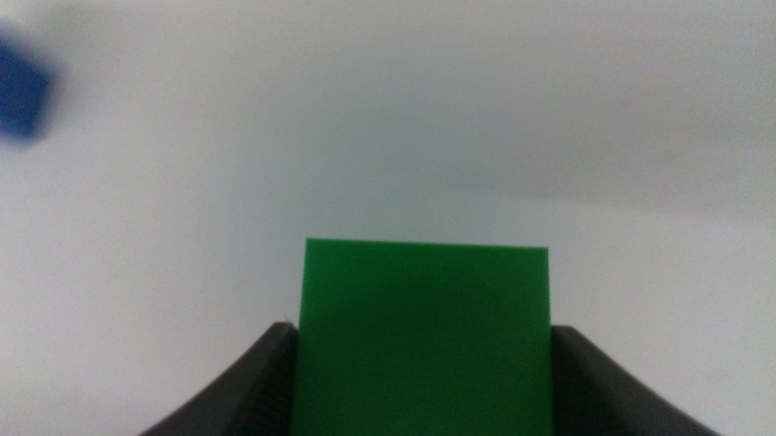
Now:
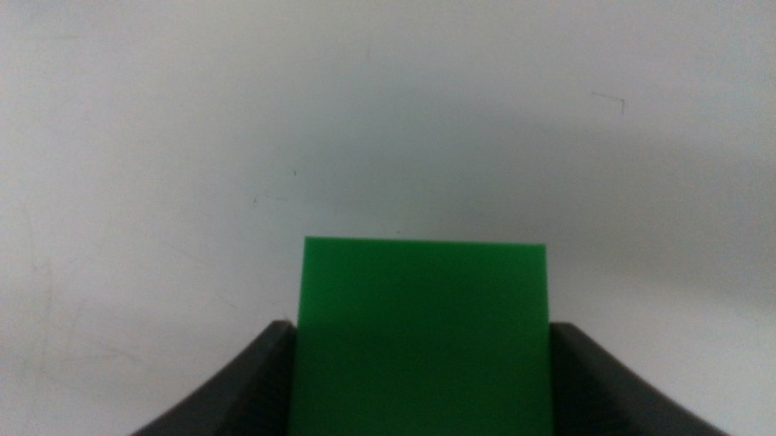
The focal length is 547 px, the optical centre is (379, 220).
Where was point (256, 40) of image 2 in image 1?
[194, 174]
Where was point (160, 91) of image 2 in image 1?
[121, 229]
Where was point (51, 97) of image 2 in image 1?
[38, 243]
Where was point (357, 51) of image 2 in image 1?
[276, 175]
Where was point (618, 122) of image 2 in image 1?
[492, 216]
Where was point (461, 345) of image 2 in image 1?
moved
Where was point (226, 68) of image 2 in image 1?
[171, 202]
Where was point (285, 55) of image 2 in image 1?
[218, 185]
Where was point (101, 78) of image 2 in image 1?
[75, 222]
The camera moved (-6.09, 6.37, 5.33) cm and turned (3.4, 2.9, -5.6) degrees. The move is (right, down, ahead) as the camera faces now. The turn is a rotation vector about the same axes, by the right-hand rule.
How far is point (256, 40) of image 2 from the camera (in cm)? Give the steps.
In image 1: (194, 174)
Lens distortion: small
Corrected for the turn = (194, 174) rotated by (-3.4, -2.9, 5.6) degrees = (167, 187)
Parallax in y = 187 − 40 = 147 px
Pixels from centre = 187 − 220 = -33 px
Depth = (focal length × move down − pixels from centre × move ahead) / parallax = (547 × 6.37 − (-33) × 5.33) / 147 = (3484.39 − (-175.89)) / 147 = 3660.28 / 147 = 24.9 cm
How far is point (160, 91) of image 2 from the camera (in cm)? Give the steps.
In image 1: (121, 229)
Lens distortion: small
Corrected for the turn = (121, 229) rotated by (-3.4, -2.9, 5.6) degrees = (85, 235)
Parallax in y = 235 − 91 = 144 px
Pixels from centre = 235 − 220 = 15 px
Depth = (focal length × move down − pixels from centre × move ahead) / parallax = (547 × 6.37 − 15 × 5.33) / 144 = (3484.39 − 79.95) / 144 = 3404.44 / 144 = 23.6 cm
